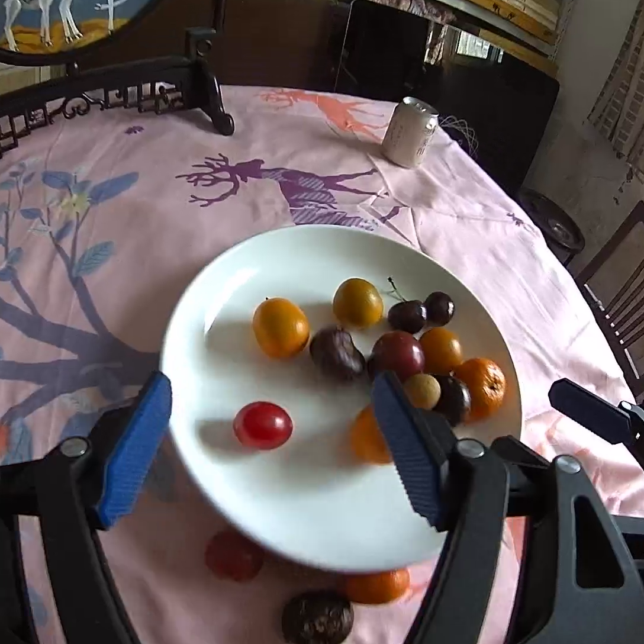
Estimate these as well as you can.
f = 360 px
If the camera moved only as far as the drink can seen at (408,134) is away, would it still fall short of the red cherry tomato seen at (263,425)?
no

If something were placed exactly halfway between the tan longan seen at (422,391) and the red cherry tomato seen at (263,425), would it appear to the right of the tan longan seen at (422,391)?
no

If a tool sweeps the red cherry tomato seen at (263,425) rightward in the camera image, does the red cherry tomato seen at (263,425) get closer to the drink can seen at (408,134)?
yes

Tallying items from right to left across the image, does the red fruit seen at (232,556) get tallied before the tan longan seen at (422,391)?
no

